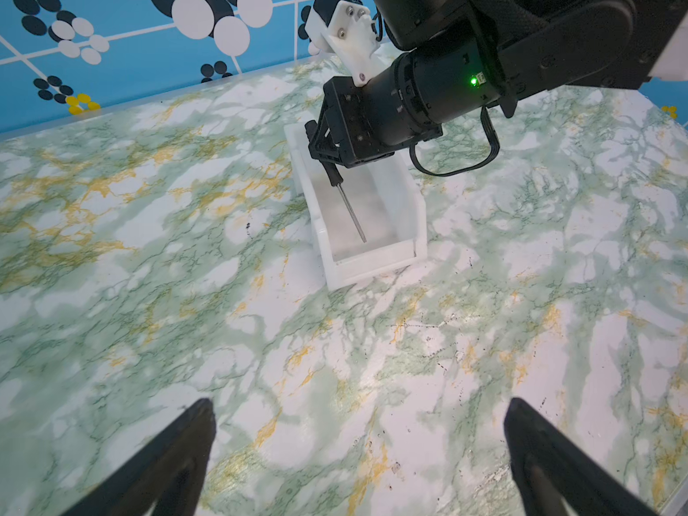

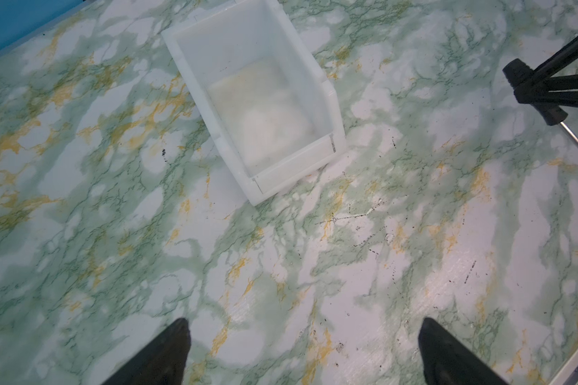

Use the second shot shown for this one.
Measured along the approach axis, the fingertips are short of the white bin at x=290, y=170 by 176 mm.
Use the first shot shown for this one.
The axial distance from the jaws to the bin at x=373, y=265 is 228 mm.
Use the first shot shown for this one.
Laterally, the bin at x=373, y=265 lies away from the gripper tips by 27 mm to the right.
